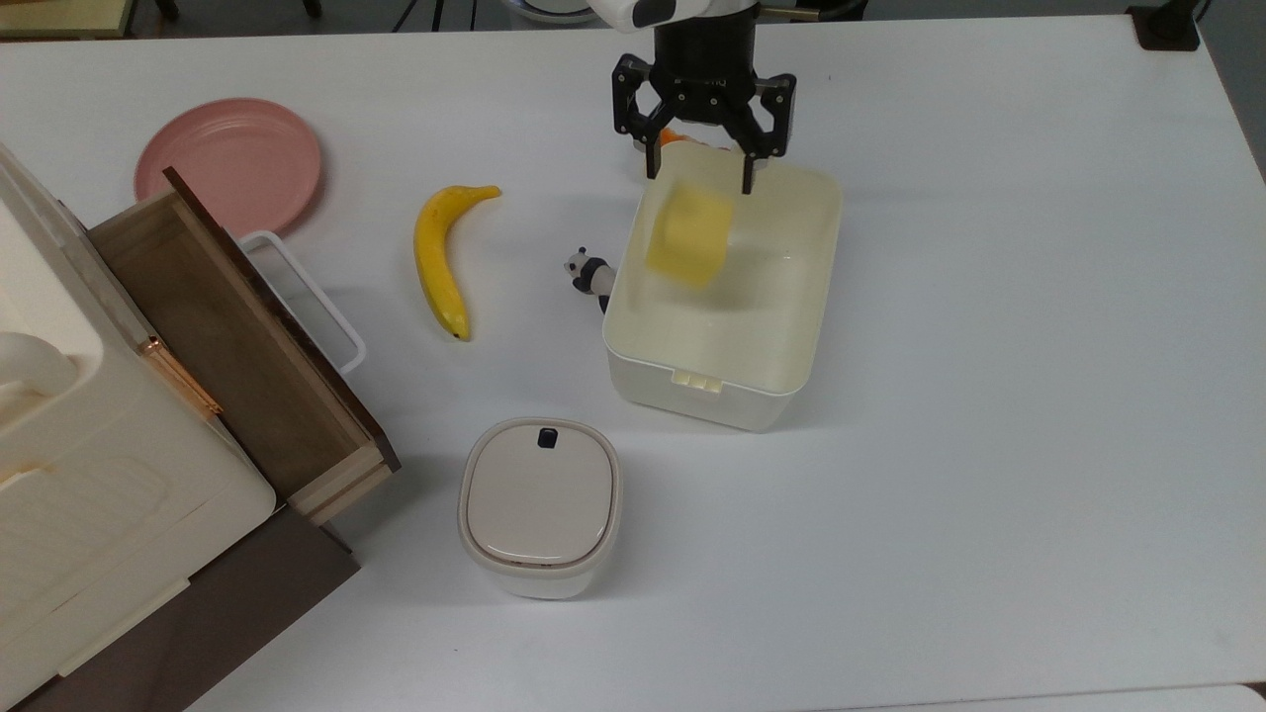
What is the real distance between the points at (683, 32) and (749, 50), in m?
0.058
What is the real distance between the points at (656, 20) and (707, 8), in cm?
3.7
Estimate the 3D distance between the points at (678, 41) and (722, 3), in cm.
4.5
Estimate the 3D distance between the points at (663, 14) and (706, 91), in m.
0.102
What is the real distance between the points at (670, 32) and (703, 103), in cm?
7.6
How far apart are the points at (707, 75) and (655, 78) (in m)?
0.059
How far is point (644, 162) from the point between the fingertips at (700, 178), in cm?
5.0
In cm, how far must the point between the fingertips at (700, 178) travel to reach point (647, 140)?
6.0
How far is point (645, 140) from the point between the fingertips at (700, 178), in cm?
6.1
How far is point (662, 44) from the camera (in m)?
0.640
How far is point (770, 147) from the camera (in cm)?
69.9
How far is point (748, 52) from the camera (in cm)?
64.5
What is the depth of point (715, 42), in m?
0.621
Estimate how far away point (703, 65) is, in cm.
63.4
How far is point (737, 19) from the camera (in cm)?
61.5
